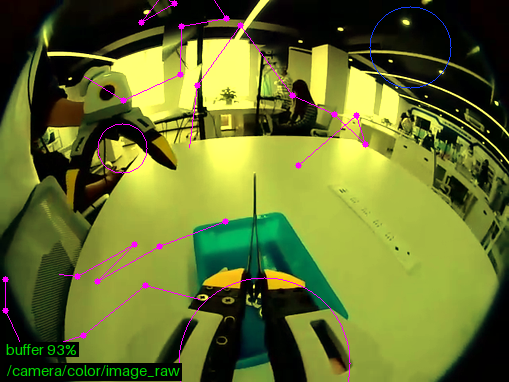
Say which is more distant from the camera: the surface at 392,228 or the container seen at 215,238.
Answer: surface at 392,228
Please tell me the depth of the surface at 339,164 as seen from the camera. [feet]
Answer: 1.7
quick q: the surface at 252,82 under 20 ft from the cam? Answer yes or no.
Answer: Yes.
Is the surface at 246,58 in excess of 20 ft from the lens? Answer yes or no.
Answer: No.
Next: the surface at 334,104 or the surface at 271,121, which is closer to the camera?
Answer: surface at 271,121
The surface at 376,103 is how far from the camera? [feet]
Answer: 12.3
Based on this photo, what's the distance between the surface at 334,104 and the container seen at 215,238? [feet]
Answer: 14.5
